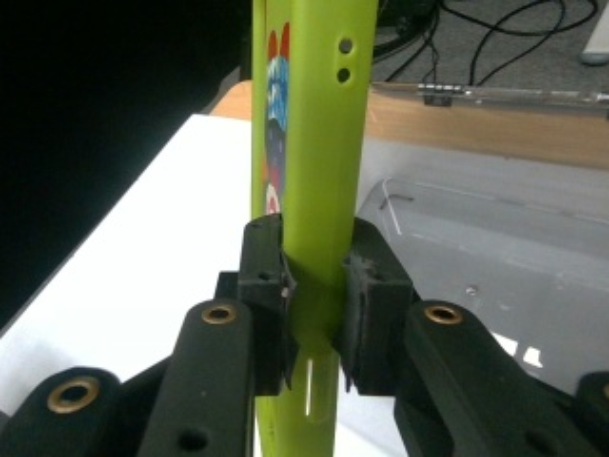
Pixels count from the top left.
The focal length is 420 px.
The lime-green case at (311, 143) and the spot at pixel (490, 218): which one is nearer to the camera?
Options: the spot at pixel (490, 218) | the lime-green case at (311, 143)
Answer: the lime-green case at (311, 143)
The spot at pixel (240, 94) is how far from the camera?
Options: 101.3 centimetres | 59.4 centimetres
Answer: 59.4 centimetres
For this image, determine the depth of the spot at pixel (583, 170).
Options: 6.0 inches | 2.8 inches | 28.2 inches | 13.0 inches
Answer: 13.0 inches
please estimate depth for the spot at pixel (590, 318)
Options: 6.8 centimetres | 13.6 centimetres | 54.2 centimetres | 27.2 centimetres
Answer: 27.2 centimetres
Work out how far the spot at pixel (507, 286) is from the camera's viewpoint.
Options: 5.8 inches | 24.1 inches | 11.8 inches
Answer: 11.8 inches
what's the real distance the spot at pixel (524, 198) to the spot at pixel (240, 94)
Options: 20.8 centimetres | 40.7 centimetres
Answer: 40.7 centimetres
